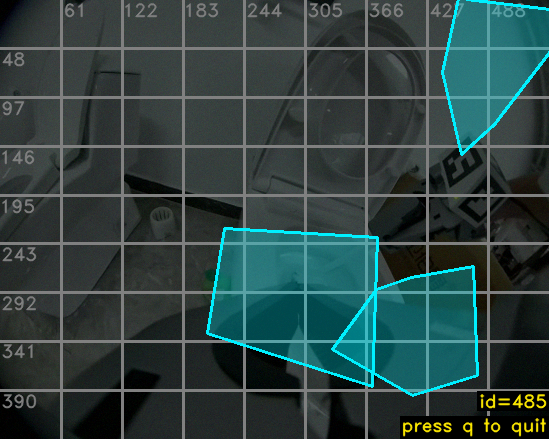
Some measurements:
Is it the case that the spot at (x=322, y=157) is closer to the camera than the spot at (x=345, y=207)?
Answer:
Yes
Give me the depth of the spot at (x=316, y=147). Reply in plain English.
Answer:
The distance between the lens and the spot at (x=316, y=147) is 11.2 in.
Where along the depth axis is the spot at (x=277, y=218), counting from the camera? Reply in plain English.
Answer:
Along the camera's viewing axis, the spot at (x=277, y=218) is 12.0 in out.
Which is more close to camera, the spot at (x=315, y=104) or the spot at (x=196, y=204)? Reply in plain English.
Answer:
Between the spot at (x=315, y=104) and the spot at (x=196, y=204), the one more in the foreground is the spot at (x=315, y=104).
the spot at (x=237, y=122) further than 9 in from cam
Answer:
Yes
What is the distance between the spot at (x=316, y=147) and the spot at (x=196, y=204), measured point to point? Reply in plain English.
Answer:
From the spot at (x=316, y=147) to the spot at (x=196, y=204) it is 27.5 in.
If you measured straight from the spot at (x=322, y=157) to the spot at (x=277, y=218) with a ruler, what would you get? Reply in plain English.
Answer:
The spot at (x=277, y=218) lies at a distance from the spot at (x=322, y=157) of about 6.4 in.
